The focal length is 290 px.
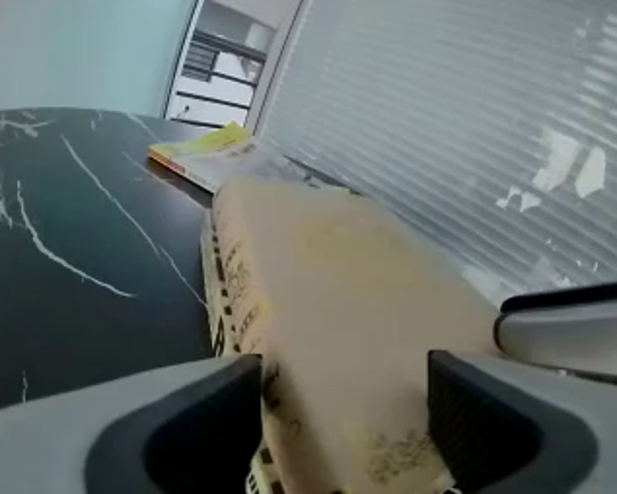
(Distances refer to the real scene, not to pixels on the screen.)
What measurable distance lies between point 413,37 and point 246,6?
9.688 feet

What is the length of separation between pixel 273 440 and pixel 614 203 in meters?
0.50

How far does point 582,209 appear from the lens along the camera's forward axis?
0.32 meters

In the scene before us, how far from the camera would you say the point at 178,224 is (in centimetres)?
27.7

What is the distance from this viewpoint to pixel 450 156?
45.5 centimetres

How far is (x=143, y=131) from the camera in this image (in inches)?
17.72

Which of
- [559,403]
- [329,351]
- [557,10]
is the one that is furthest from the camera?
[557,10]

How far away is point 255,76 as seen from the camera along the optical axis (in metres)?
1.84

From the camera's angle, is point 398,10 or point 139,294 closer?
point 139,294

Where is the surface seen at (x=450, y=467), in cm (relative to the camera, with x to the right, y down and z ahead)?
(4.3, 7.2, 7.6)

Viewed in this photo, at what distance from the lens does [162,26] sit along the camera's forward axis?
1097mm

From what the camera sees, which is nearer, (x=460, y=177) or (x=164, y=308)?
(x=164, y=308)

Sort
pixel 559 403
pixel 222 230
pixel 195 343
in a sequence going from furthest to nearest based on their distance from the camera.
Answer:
pixel 195 343
pixel 222 230
pixel 559 403

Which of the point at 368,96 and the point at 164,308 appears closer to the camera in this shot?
the point at 164,308

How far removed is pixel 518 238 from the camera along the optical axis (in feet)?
1.30

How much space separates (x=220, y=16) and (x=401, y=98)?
2900 millimetres

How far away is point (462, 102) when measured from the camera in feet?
1.38

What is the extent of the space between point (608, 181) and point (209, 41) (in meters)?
1.97

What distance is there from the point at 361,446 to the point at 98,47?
1.58 meters

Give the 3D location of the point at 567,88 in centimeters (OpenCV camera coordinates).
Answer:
(38.5, -23.5, 29.9)

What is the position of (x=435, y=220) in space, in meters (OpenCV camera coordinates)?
(0.226, -0.045, 0.492)

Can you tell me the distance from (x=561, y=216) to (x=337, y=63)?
1.818ft

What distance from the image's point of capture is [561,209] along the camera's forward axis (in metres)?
0.34
